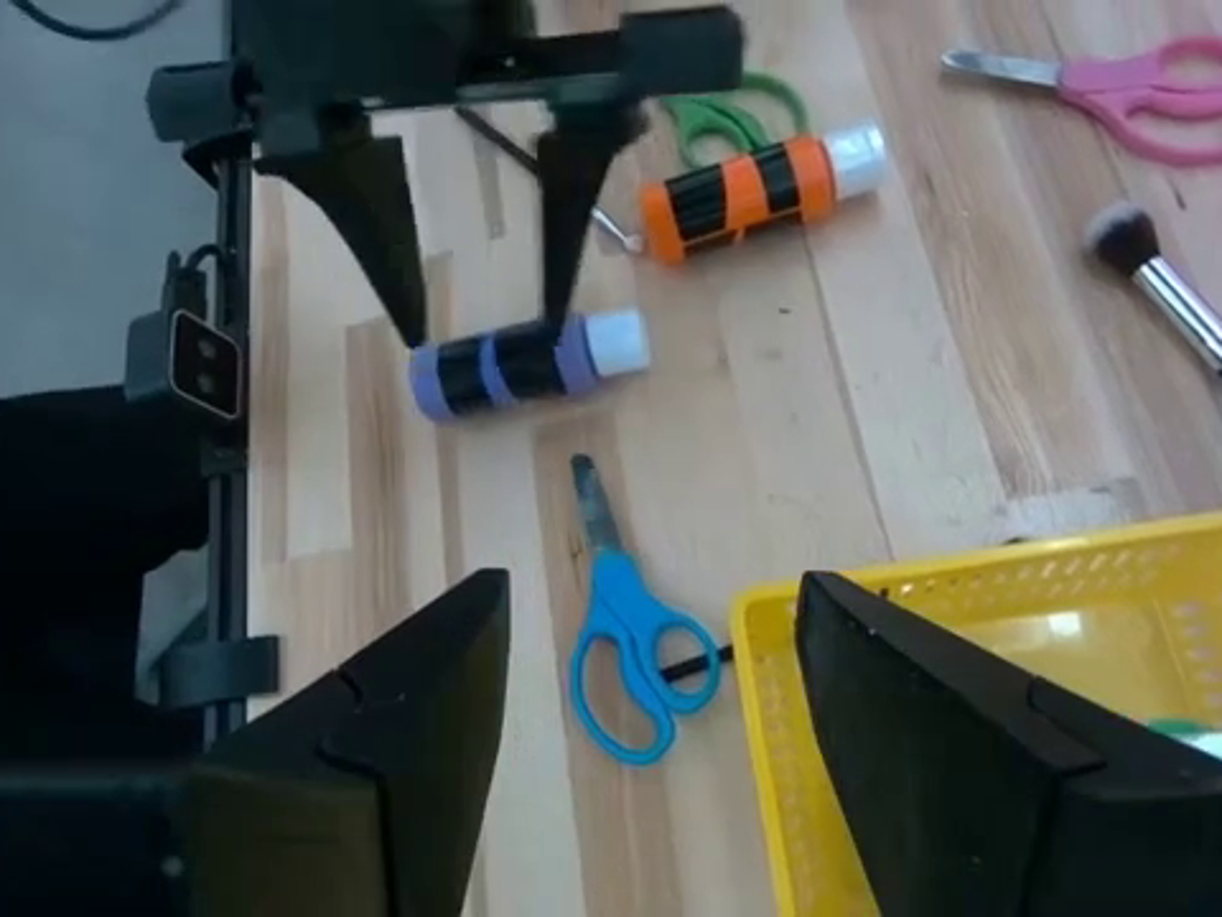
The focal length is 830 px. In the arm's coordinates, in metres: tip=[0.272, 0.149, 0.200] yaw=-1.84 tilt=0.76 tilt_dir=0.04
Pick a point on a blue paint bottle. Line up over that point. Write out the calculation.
Blue paint bottle: pixel (523, 362)
Going straight down, the gripper lands at: (756, 697)
Offset right in the picture ≈ -0.087 m
Offset up in the picture ≈ 0.139 m
Picture right, in the arm's axes = (cos(yaw), sin(yaw)) = (cos(-1.84), sin(-1.84)) = (-0.266, -0.964)
Picture up, in the arm's axes = (-sin(yaw), cos(yaw)) = (0.964, -0.266)
Move = offset right * picture right + offset up * picture up = -0.087 * (-0.266, -0.964) + 0.139 * (0.964, -0.266) = (0.157, 0.047) m
Goal = tip + move = (0.272, 0.149) + (0.157, 0.047) = (0.429, 0.196) m
Distance to move = sqrt(0.157^2 + 0.047^2) = 0.164 m
Lined up already (within 0.02 m)? 0.164 >= 0.02, so no
